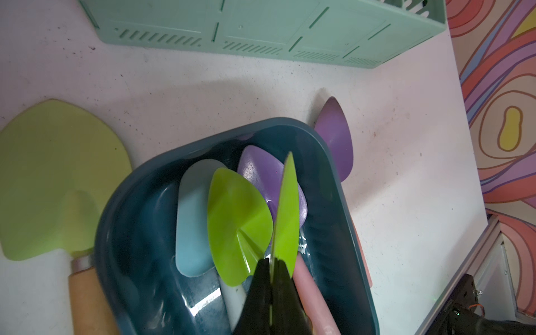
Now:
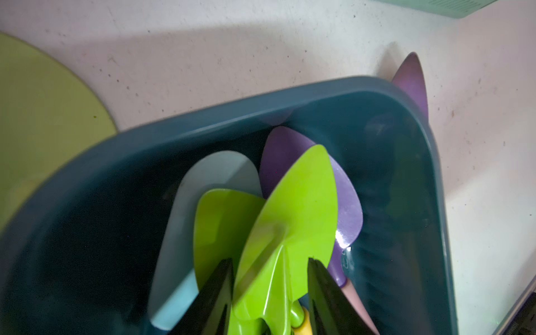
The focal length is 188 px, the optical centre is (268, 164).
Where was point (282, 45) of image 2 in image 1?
[240, 95]
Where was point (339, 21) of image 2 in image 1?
[281, 77]
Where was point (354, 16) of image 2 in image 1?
[291, 73]
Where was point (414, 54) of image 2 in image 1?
[332, 97]
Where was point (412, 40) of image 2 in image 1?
[337, 85]
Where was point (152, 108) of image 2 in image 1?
[152, 141]
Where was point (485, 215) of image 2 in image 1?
[411, 210]
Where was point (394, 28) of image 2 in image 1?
[322, 79]
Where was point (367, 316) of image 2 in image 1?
[311, 284]
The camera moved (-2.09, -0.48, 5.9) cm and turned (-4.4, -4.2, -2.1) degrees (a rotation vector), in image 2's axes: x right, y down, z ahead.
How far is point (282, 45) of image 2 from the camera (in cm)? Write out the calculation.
Same point in image 1: (240, 95)
Lens distortion: small, but non-square pixels can throw off triangulation
Depth by eye: about 12.7 cm
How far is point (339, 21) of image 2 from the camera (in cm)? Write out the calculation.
Same point in image 1: (281, 77)
Lens distortion: small, but non-square pixels can throw off triangulation
Depth by eye: about 14.2 cm
